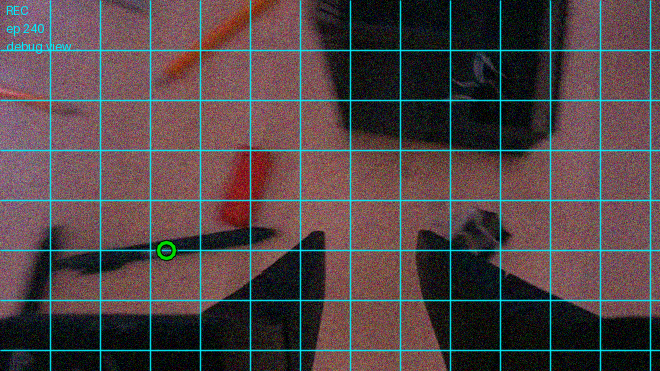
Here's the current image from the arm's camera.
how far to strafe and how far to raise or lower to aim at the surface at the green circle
Left: 0.112 m and down: 0.049 m
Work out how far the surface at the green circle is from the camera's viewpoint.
0.202 m
